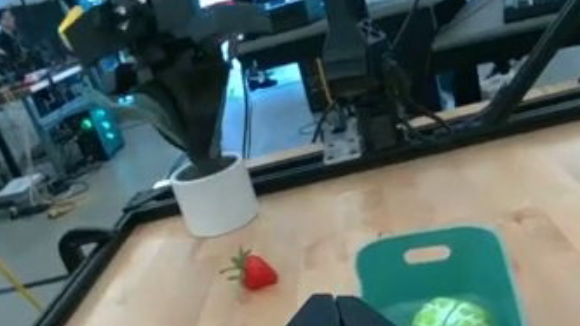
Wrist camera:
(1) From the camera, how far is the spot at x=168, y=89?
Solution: Depth: 50.1 centimetres.
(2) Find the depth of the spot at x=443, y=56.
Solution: The depth is 107.4 centimetres.
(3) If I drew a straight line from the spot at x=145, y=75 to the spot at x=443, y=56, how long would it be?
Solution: About 72.7 centimetres apart.
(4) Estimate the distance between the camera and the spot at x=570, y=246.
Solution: Approximately 45.6 centimetres.
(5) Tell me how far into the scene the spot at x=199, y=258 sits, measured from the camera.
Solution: Somewhere near 63.3 centimetres.
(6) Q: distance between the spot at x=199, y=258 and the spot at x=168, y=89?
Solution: That's roughly 21.6 centimetres.
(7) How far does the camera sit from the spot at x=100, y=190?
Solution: Its depth is about 424.6 centimetres.
